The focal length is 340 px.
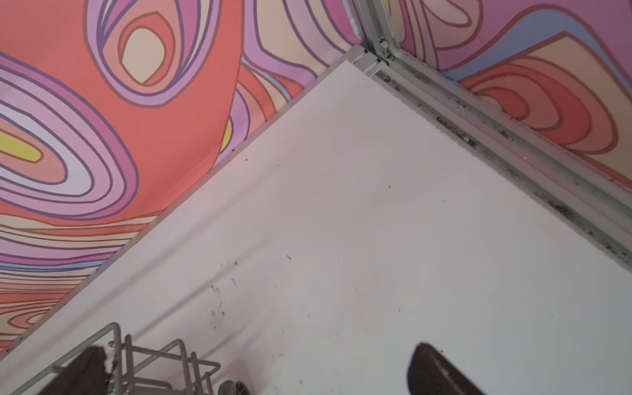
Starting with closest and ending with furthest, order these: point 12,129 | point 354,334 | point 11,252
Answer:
point 354,334 → point 12,129 → point 11,252

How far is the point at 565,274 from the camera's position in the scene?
29.3 centimetres

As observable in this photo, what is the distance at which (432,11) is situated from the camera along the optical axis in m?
0.385

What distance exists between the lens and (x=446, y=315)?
308 mm

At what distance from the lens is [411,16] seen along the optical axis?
430 mm

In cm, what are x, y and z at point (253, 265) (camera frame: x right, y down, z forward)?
(-7.7, 7.4, 39.8)

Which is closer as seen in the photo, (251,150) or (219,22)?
(219,22)

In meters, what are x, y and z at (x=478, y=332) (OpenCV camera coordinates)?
(0.118, 0.094, 0.296)

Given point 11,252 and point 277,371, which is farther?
point 11,252

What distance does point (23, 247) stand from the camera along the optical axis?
45.1cm

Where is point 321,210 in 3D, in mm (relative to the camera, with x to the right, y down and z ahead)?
(2, 13, 395)

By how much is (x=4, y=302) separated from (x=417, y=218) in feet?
2.100

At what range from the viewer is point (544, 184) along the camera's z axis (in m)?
0.342

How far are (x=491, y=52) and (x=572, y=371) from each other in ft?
0.826

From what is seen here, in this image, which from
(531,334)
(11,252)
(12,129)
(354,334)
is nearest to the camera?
(531,334)

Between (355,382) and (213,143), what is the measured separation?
0.350 meters

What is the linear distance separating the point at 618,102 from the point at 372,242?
0.668ft

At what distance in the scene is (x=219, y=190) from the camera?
476 mm

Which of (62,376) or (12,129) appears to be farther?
(12,129)

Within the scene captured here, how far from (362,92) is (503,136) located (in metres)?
0.158

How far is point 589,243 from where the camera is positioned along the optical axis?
0.969ft

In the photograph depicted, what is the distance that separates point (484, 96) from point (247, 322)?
1.176 feet

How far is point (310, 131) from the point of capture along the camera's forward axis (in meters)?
0.453
